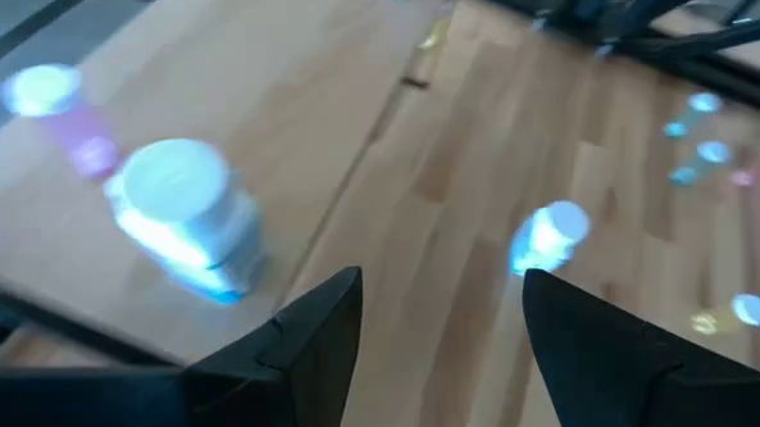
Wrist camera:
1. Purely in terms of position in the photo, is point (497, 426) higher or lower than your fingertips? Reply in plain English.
Point (497, 426) is lower in the photo.
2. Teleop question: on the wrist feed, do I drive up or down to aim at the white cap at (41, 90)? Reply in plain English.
Up.
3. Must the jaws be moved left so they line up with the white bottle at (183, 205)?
yes
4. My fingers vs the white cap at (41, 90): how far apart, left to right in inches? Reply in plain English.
Something like 7.2in left.
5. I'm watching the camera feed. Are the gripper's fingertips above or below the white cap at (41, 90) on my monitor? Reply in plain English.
In the photo, the gripper's fingertips are below the white cap at (41, 90).
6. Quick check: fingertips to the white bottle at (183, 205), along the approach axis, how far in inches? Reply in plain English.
1.9in or so.
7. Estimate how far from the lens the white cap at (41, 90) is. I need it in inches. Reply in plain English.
It's 7.5in away.
